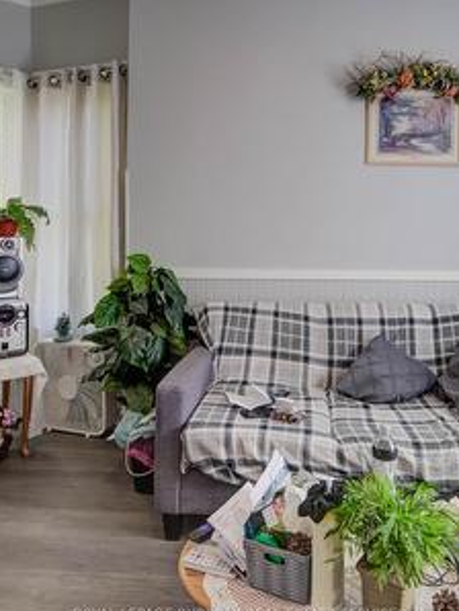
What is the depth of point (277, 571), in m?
1.213
